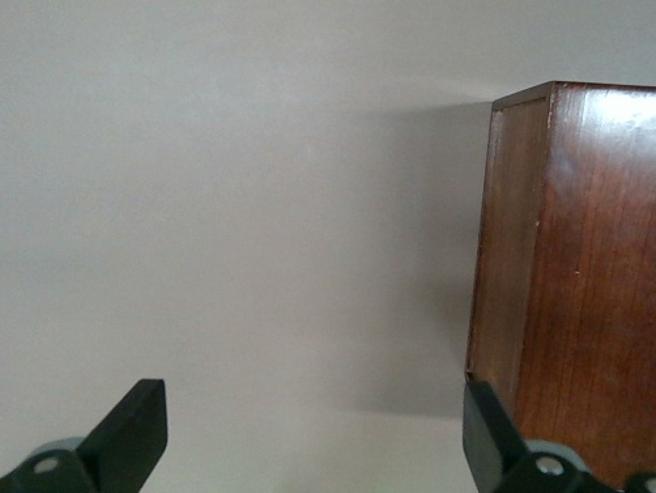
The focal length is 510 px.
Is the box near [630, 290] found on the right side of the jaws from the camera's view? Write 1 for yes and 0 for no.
1

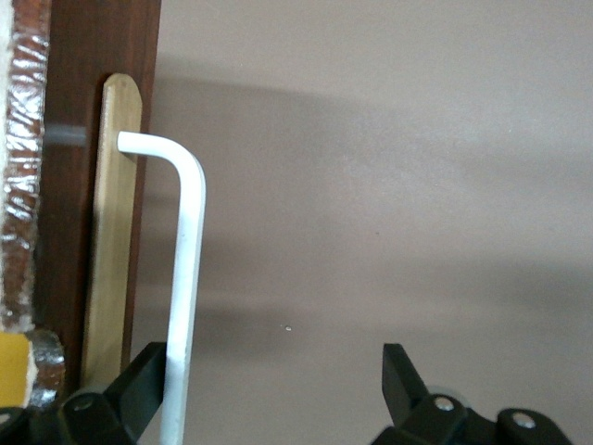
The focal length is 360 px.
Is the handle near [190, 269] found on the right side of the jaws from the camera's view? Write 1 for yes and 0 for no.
0

